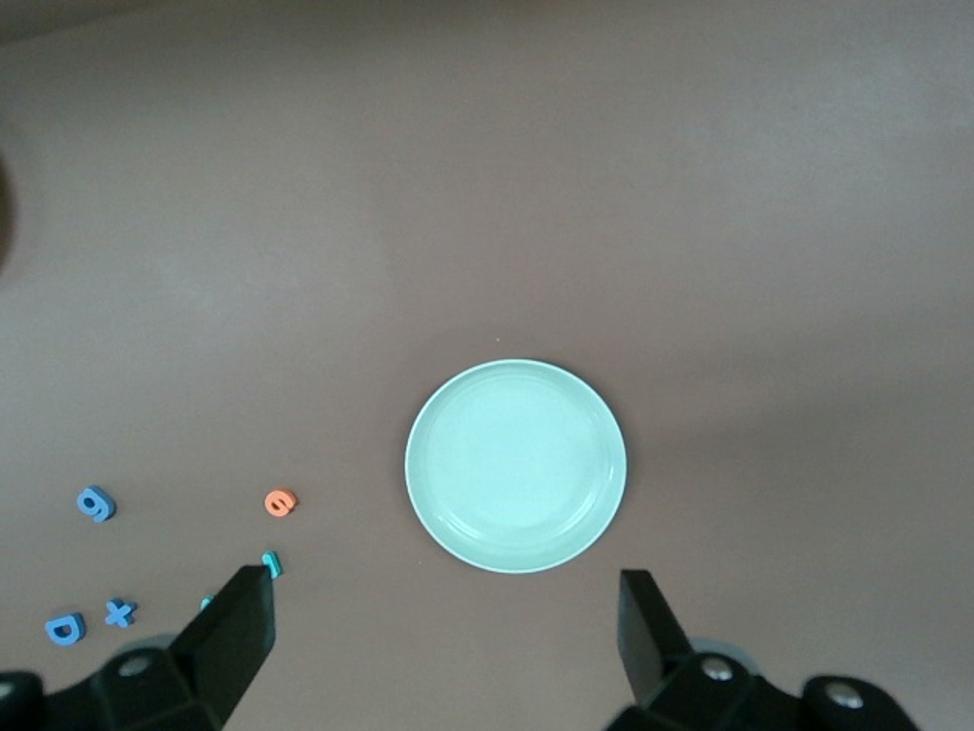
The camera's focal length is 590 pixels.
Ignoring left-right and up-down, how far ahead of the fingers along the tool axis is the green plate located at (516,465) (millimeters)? 379 mm.
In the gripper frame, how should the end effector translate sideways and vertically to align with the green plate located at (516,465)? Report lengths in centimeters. 3.9 cm right / 7.5 cm down.
